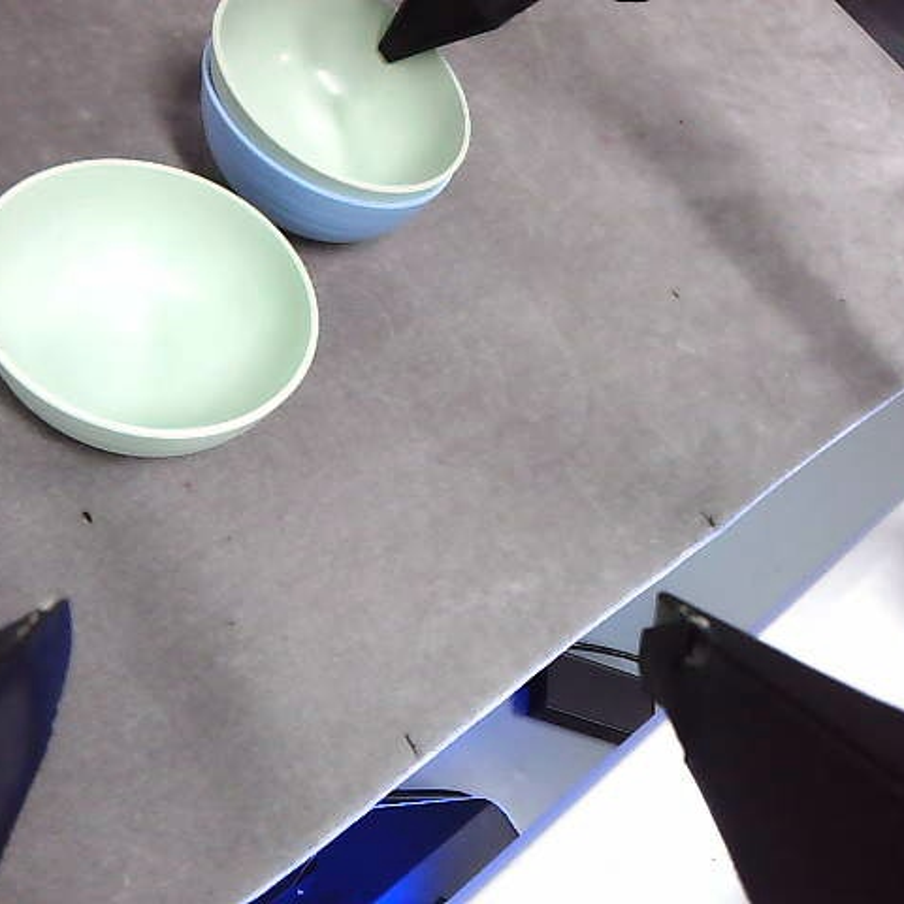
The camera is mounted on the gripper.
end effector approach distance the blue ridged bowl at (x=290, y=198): 30 cm
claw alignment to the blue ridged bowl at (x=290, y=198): left: 3 cm; up: 4 cm
